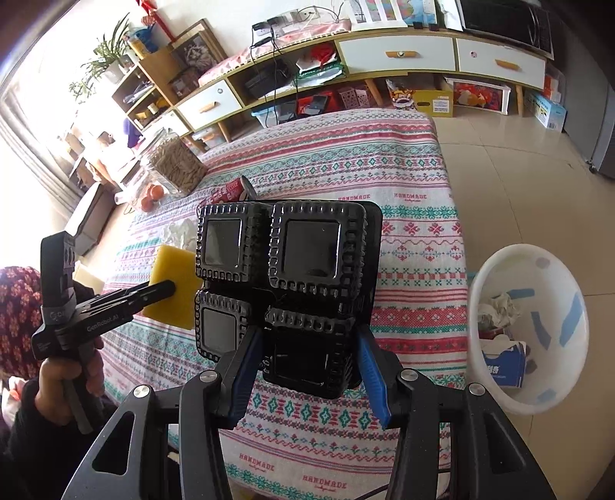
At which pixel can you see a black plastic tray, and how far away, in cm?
[285,254], 11.4 cm

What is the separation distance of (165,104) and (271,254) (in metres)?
1.566

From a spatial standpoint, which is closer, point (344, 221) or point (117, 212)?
point (344, 221)

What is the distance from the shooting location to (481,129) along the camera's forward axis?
2.141 ft

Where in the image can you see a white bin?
(546,392)

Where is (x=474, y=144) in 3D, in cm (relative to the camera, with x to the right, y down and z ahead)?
(61.9, -47.5, 63.4)

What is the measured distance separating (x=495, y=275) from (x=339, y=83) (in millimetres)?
1090

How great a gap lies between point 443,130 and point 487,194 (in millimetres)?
362

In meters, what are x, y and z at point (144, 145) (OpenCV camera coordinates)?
(-0.331, -0.251, 0.341)

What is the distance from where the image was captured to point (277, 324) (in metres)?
0.117

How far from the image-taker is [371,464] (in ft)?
0.484

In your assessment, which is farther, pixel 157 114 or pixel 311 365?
pixel 157 114

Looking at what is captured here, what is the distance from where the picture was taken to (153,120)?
3.276ft

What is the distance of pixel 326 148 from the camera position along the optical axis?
34.4cm

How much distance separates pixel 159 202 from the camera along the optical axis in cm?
49.5

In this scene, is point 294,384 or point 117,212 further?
point 117,212

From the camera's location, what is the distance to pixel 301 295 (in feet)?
0.381

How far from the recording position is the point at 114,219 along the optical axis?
1.664 meters

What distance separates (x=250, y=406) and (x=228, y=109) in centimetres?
128.8
